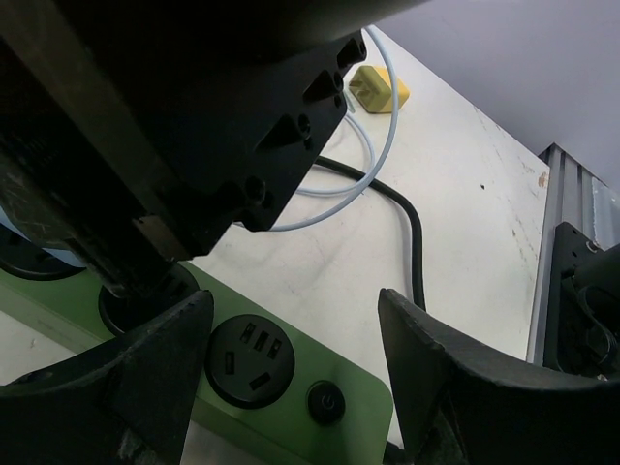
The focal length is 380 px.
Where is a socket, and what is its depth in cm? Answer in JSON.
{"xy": [250, 354], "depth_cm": 14.8}
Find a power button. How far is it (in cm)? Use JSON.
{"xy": [325, 399], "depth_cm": 15.2}
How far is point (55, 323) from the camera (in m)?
0.136
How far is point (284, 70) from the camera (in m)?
0.064
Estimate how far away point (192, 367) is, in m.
0.123
